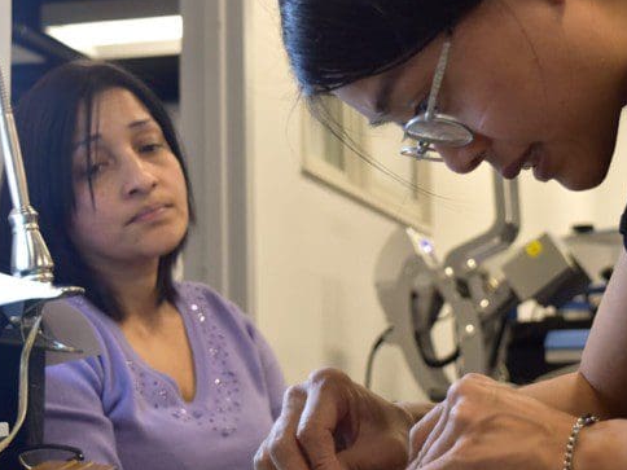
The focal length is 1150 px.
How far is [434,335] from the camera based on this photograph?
3.97 meters

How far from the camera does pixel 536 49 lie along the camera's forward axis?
895 millimetres

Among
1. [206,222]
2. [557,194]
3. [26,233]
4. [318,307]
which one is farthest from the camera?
[557,194]

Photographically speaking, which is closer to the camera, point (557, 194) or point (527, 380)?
point (527, 380)

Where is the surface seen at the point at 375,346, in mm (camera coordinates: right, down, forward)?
(167, 301, 3110)

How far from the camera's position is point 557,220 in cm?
578

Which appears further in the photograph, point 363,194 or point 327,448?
point 363,194

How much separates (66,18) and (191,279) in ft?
11.6

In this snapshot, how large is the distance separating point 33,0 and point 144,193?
13.3ft

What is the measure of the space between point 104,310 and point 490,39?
96 cm

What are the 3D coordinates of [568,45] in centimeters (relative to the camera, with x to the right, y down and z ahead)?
(20, -15, 90)

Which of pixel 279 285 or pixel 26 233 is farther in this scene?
pixel 279 285

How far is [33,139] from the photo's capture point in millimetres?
1716

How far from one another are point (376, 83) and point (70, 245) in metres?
0.91

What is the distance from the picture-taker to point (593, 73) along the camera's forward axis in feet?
3.00

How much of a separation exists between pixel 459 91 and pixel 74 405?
74 cm

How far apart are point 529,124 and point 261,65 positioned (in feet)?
5.57

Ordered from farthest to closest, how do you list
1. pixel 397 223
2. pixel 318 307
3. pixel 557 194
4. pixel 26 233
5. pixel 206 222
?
pixel 557 194 > pixel 397 223 > pixel 318 307 > pixel 206 222 > pixel 26 233

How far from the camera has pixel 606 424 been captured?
0.77 m

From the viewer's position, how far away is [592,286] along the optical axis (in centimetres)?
401

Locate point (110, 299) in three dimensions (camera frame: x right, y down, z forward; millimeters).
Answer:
(-299, 95, 1725)

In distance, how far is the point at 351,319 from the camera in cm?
317

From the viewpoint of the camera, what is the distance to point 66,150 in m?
1.70
